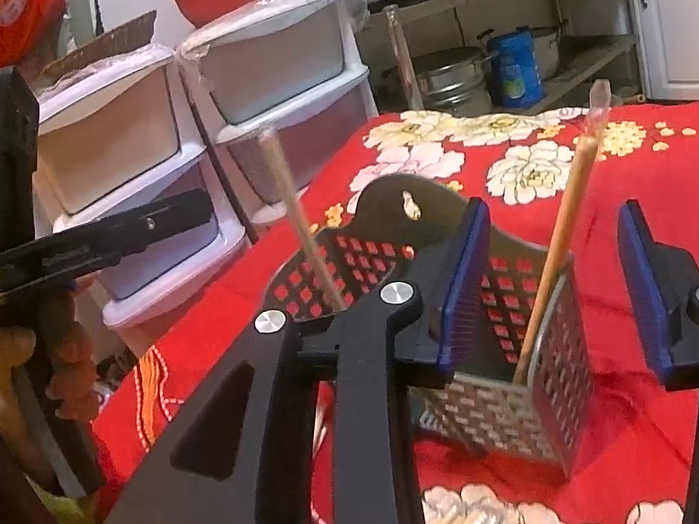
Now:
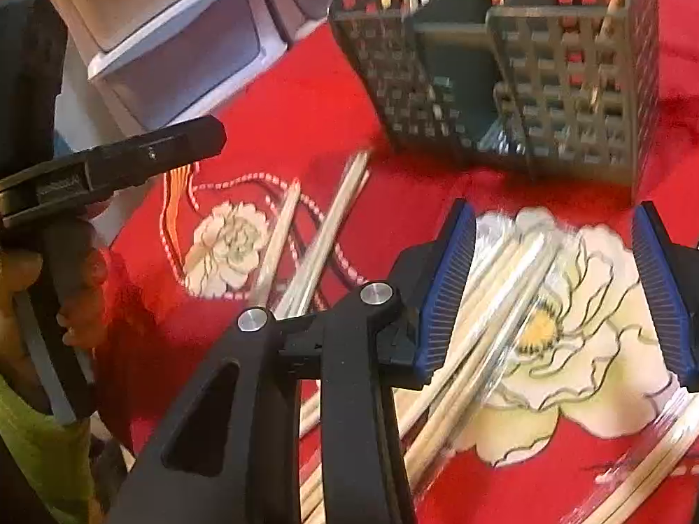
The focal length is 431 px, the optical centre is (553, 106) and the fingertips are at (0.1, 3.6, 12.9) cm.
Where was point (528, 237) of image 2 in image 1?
[473, 513]
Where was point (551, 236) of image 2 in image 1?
[493, 513]
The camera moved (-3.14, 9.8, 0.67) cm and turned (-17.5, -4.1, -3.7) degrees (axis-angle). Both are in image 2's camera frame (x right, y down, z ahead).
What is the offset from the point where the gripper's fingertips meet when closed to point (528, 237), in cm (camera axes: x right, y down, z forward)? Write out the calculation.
In image 1: (473, 513)
Lens distortion: too large to triangulate
Estimated depth ≈ 21.0 cm
Right of the camera ≈ -1.2 cm
Down from the camera ≈ 6.6 cm
Offset = (right, down, depth) − fingertips = (-1.2, 6.6, 21.0) − (0.1, 3.6, 12.9) = (-1.3, 3.0, 8.1) cm
Between the fingers? no
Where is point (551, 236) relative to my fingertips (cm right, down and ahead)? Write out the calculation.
In image 1: (493, 513)
Lens distortion: too large to triangulate
Estimated depth ≈ 21.0 cm
Right of the camera ≈ -0.1 cm
Down from the camera ≈ 6.6 cm
Offset = (right, down, depth) − fingertips = (-0.1, 6.6, 21.0) − (0.1, 3.6, 12.9) = (-0.2, 3.0, 8.1) cm
Between the fingers? no
